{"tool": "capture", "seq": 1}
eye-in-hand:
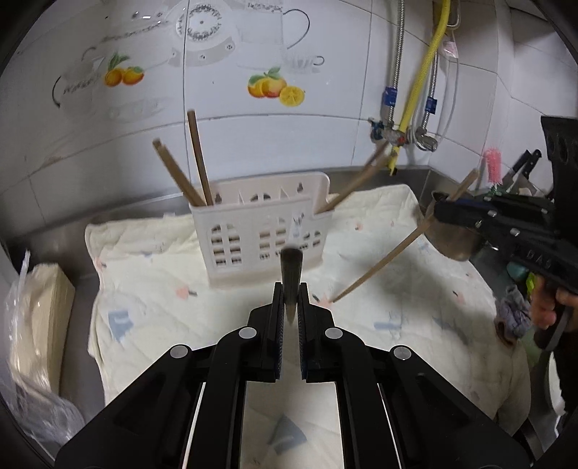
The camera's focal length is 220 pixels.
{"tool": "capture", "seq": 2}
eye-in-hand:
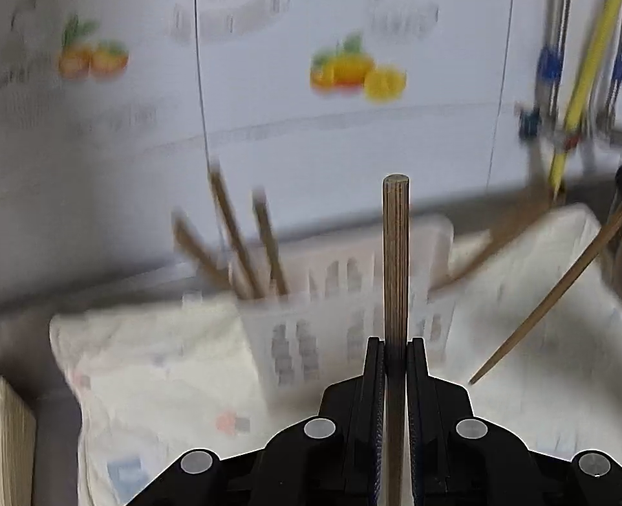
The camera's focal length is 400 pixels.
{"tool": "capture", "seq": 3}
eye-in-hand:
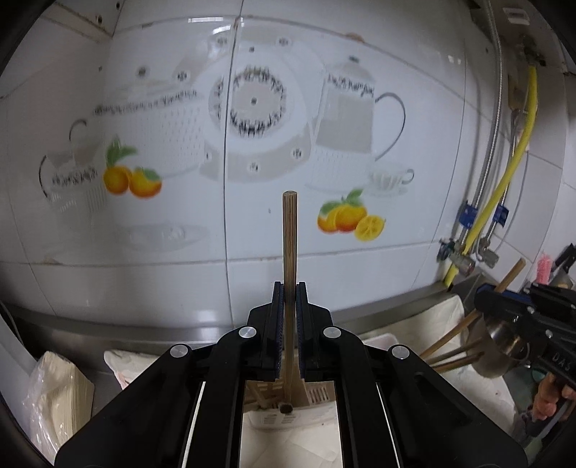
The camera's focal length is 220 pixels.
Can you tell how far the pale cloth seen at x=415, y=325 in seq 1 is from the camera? 11.0 inches
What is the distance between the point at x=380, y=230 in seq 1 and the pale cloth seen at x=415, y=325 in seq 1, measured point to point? 9.6 inches
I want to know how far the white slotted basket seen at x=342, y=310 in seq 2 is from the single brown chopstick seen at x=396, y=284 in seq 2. 7.4 inches
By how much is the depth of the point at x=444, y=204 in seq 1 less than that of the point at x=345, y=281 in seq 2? 8.7 inches
